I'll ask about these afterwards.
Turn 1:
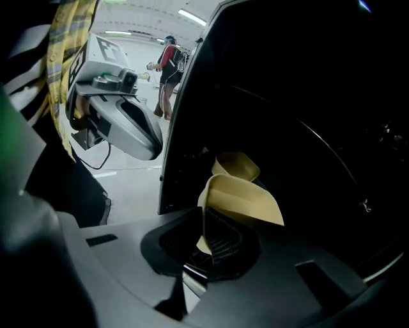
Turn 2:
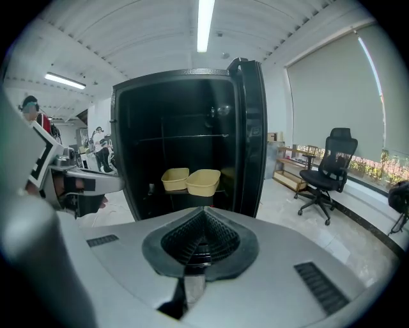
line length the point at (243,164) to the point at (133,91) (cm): 32.8
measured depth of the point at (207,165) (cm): 50.2
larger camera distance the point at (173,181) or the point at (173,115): point at (173,115)
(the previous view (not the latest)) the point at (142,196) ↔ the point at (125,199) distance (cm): 14.6
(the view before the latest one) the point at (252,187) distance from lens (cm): 15.5
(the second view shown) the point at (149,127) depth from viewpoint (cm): 34.6
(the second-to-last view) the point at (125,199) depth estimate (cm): 60.3
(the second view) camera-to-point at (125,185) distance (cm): 22.6
